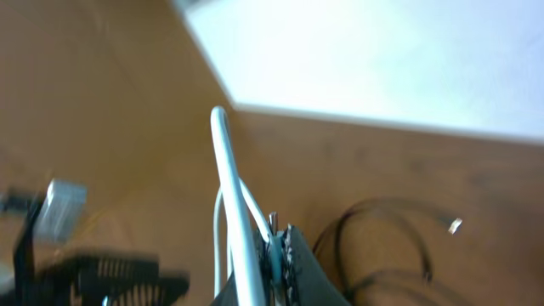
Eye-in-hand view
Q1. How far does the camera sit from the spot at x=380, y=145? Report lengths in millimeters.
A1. 563 mm

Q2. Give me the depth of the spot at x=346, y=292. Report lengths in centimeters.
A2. 37.5 cm

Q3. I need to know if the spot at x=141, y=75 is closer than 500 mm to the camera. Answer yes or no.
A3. no

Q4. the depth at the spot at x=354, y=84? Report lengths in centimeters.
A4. 58.8 cm

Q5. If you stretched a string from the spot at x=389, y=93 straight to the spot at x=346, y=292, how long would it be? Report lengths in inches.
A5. 14.7 in

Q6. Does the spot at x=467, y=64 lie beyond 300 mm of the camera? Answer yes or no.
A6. yes

